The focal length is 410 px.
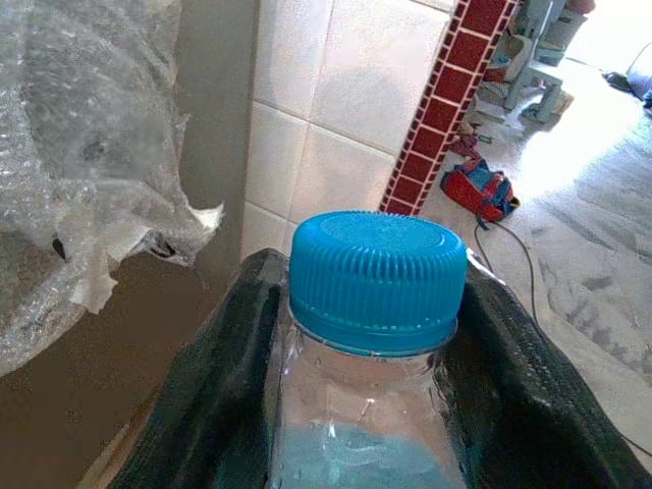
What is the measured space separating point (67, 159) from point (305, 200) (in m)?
0.569

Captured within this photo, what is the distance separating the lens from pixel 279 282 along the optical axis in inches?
2.85

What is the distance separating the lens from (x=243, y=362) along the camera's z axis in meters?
0.058

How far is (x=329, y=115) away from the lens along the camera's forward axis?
27.77 inches

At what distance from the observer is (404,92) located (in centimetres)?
63.8

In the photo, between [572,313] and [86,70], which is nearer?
[86,70]

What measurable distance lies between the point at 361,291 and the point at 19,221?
288mm

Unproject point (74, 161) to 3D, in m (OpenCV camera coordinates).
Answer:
(-0.166, -0.053, 0.274)

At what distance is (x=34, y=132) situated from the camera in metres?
0.249

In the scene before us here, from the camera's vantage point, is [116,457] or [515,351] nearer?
[515,351]

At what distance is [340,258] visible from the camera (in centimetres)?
6.2

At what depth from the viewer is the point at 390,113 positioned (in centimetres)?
66.6

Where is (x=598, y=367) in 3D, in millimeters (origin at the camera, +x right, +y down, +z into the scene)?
(721, 330, 1057)

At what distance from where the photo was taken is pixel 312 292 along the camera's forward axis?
0.216 feet

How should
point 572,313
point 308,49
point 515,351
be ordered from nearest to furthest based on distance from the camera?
point 515,351, point 308,49, point 572,313

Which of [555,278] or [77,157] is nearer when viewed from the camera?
[77,157]

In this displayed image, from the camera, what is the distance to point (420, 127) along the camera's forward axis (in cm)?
65.3

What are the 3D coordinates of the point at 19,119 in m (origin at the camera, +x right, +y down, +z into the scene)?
(-0.178, -0.071, 0.241)

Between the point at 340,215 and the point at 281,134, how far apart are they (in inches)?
28.04

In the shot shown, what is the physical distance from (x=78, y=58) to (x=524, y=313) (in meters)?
0.305

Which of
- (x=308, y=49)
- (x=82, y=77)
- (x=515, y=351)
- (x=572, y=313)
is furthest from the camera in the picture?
(x=572, y=313)

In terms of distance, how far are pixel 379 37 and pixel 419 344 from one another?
25.03 inches

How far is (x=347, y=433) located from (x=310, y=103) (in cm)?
68.9
